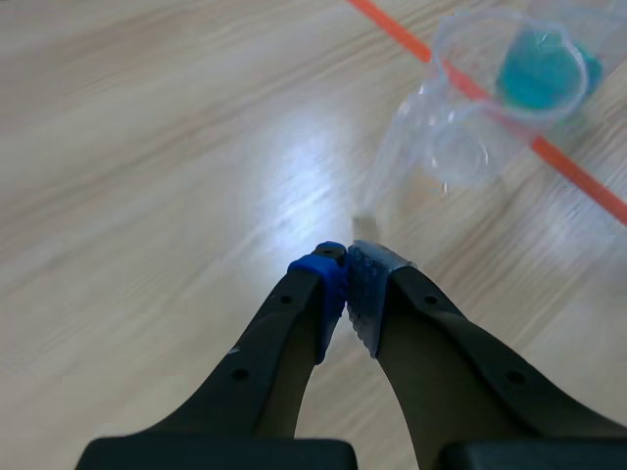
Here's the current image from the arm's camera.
Not the pixel distance, the real one: how far is the surface at (368, 171) from the surface at (108, 96), in cm? 20.9 cm
Say the depth of the surface at (108, 96). Use cm. 29.4 cm
what depth is the surface at (187, 81) at
Use cm. 31.1 cm
What's the camera-distance offset of the surface at (379, 83) beyond the surface at (227, 366), in cm? 27.1 cm
